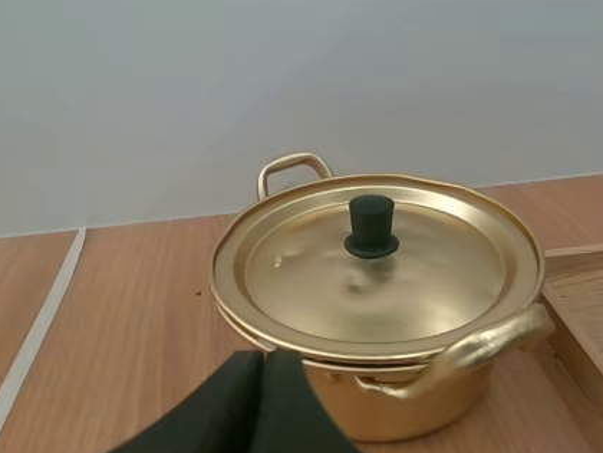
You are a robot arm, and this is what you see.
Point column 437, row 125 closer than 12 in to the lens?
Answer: nope
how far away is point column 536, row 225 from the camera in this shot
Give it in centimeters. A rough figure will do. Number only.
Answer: 44
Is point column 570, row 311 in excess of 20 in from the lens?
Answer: nope
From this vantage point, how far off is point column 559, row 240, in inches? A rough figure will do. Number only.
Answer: 16
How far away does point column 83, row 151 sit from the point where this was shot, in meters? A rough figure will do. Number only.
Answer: 0.46
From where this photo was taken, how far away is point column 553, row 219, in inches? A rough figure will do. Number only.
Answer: 17
